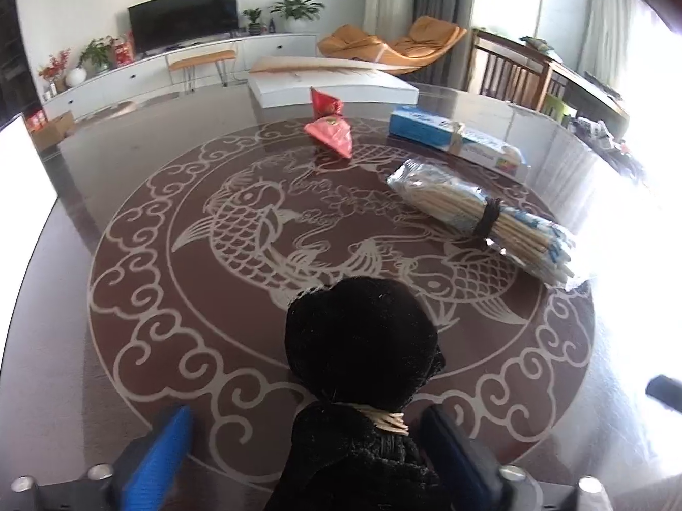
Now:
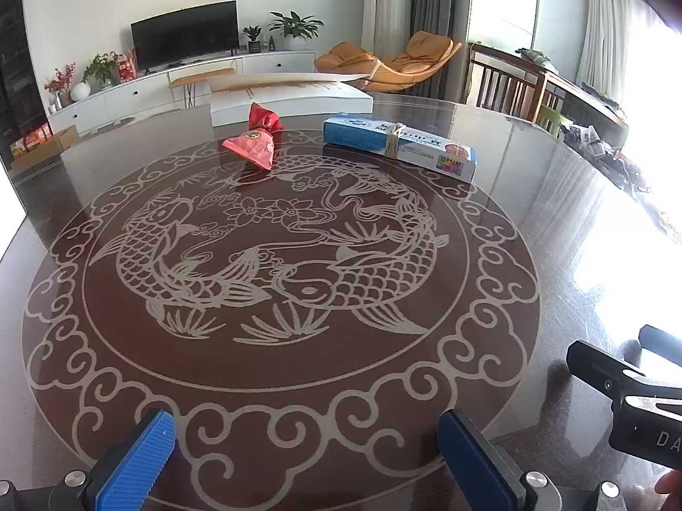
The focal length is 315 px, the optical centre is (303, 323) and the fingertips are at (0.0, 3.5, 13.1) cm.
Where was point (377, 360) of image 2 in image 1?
[499, 347]
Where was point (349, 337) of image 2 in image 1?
[476, 327]
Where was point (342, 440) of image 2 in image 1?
[489, 416]
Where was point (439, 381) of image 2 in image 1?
[541, 363]
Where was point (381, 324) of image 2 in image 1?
[495, 316]
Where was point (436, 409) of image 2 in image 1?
[543, 386]
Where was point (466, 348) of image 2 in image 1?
[553, 336]
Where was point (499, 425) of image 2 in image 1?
[580, 399]
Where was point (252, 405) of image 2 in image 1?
[417, 393]
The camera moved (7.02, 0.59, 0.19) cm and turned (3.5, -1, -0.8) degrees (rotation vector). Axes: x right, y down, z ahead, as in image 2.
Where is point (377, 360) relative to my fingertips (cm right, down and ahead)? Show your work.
Match in image 1: (499, 347)
Lens distortion: too large to triangulate
Depth by eye ~ 13.2 cm
Right of the camera = (x - centre x) * depth / focal length = (377 - 303) * 13.2 / 315 = 3.1 cm
Down from the camera = (y - centre y) * depth / focal length = (360 - 323) * 13.2 / 315 = 1.6 cm
Offset = (right, down, depth) - fingertips = (3.1, 1.6, 13.2) - (0.0, 3.5, 13.1) = (3.1, -1.9, 0.1) cm
Is that point where the fingertips would close? maybe
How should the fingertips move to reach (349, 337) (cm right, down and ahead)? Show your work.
Match in image 1: (476, 327)
Lens distortion: too large to triangulate
Depth by eye ~ 13.9 cm
Right of the camera = (x - centre x) * depth / focal length = (349 - 303) * 13.9 / 315 = 2.0 cm
Down from the camera = (y - centre y) * depth / focal length = (337 - 323) * 13.9 / 315 = 0.6 cm
Offset = (right, down, depth) - fingertips = (2.0, 0.6, 13.9) - (0.0, 3.5, 13.1) = (2.0, -2.9, 0.8) cm
Is that point where the fingertips would close? no
